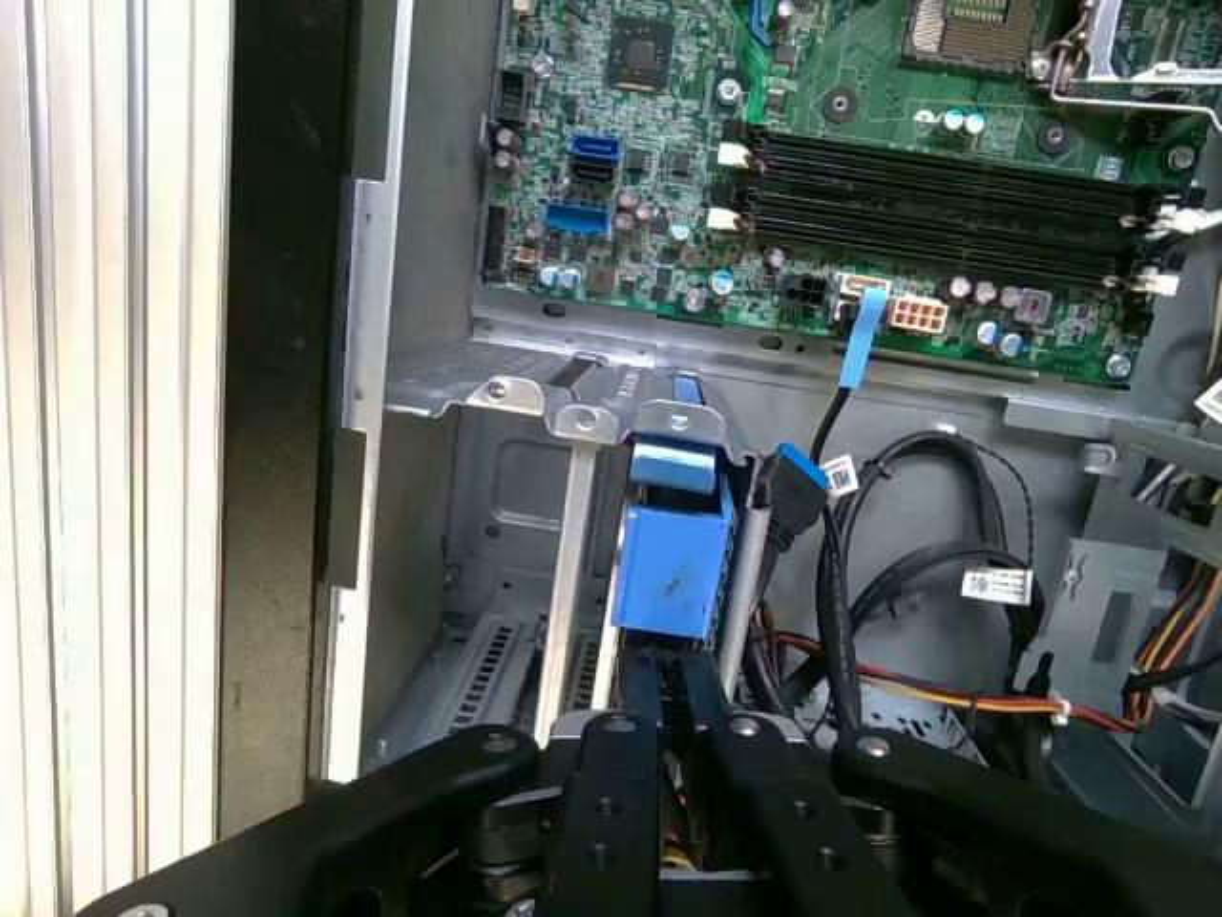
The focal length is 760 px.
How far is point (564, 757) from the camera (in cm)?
11.5
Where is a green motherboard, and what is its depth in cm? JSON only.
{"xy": [745, 163], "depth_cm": 25.4}
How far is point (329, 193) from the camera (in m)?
0.129
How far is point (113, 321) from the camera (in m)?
0.317
